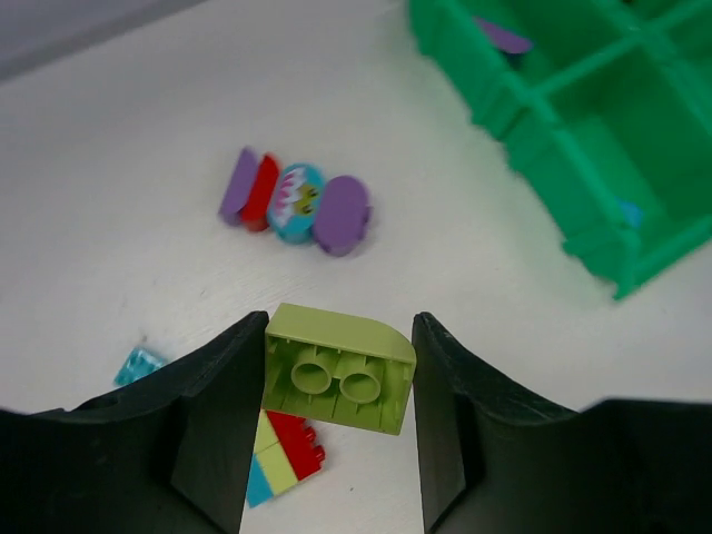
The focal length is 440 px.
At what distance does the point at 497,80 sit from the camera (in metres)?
0.34

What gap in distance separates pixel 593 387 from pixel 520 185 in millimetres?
188

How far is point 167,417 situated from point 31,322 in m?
0.37

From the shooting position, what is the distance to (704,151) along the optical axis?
0.34 metres

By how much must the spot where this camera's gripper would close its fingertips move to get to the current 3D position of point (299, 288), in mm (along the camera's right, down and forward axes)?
(-38, -4, 221)

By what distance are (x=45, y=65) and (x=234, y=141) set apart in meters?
0.20

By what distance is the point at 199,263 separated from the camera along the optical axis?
37.2cm

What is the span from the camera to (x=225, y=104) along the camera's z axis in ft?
1.33

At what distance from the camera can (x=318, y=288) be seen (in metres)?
0.37

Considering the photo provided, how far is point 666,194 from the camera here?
386mm

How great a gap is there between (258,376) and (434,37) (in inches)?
14.59

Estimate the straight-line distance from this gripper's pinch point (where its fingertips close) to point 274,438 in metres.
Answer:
0.20

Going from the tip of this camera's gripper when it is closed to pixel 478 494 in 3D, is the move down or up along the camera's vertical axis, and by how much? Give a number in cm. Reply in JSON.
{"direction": "down", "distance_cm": 1.7}

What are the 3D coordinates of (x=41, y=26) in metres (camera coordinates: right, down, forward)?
(-0.295, -0.236, 0.410)

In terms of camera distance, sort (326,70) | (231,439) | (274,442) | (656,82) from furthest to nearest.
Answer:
(326,70), (656,82), (274,442), (231,439)

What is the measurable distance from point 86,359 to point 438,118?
1.229ft

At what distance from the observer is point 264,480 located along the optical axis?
31.0cm

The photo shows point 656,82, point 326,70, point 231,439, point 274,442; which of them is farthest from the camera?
point 326,70

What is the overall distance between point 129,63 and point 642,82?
457 millimetres

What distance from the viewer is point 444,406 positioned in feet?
0.29

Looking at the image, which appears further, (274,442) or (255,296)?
(255,296)

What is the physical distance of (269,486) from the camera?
1.014ft

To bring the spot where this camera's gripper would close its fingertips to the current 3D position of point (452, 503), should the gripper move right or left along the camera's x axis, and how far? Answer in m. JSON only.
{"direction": "right", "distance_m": 0.024}

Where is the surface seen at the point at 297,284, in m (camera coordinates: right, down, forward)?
(-0.046, 0.009, 0.372)

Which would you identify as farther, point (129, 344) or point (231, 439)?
point (129, 344)

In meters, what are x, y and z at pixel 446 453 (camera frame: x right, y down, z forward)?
(0.019, 0.036, 0.086)
